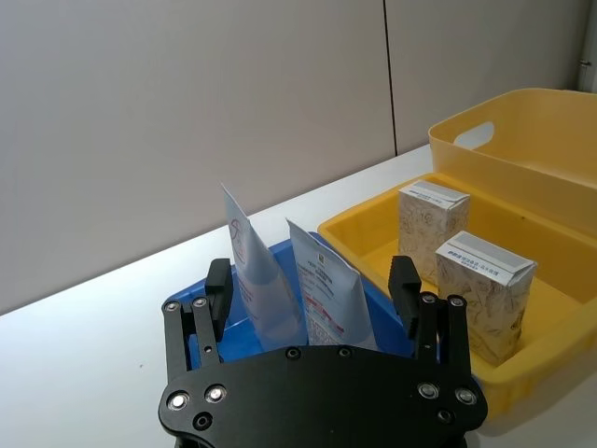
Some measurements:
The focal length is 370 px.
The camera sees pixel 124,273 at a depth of 51.7 cm.
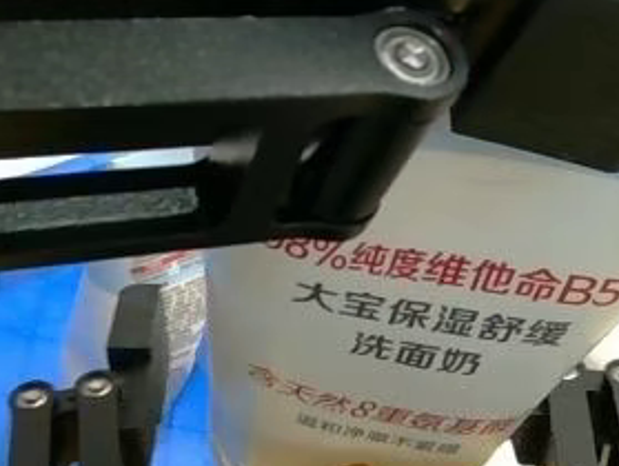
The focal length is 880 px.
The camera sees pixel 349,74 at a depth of 7.2 cm.
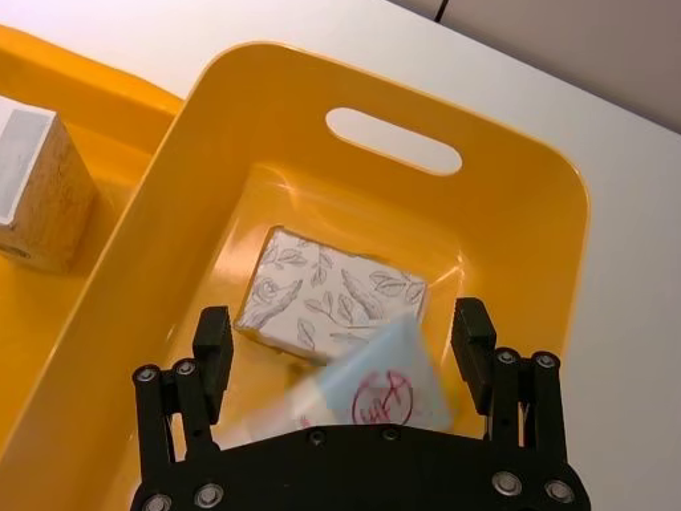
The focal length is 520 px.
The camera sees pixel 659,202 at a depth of 39.1 cm.
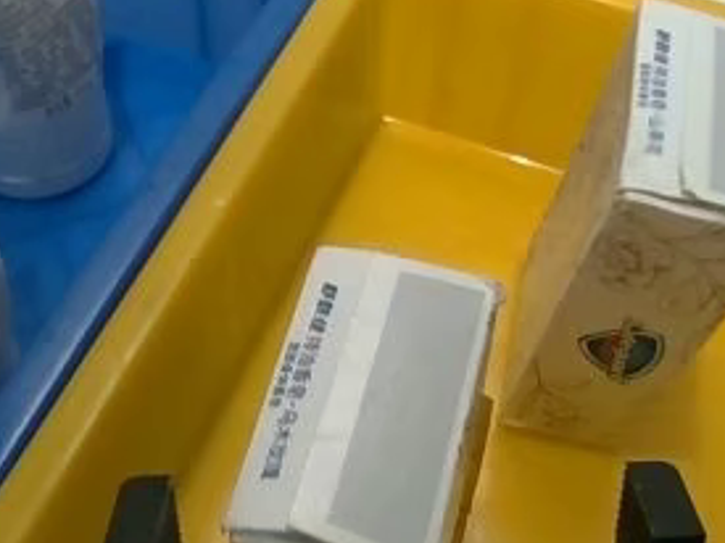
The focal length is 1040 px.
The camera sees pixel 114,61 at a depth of 36.7 cm.
